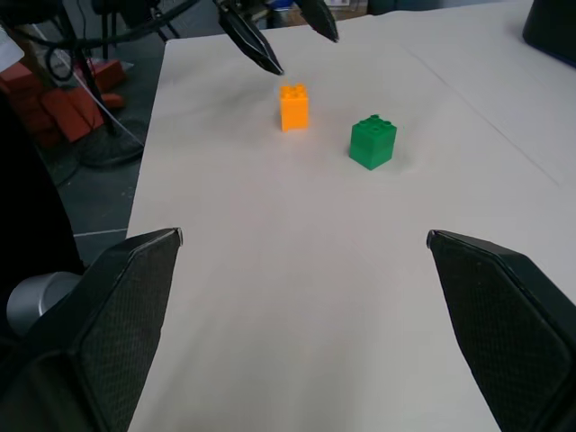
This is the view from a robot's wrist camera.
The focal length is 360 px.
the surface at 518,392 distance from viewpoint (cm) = 6.4
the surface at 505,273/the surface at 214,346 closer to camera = surface at 505,273
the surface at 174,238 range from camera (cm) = 9.8
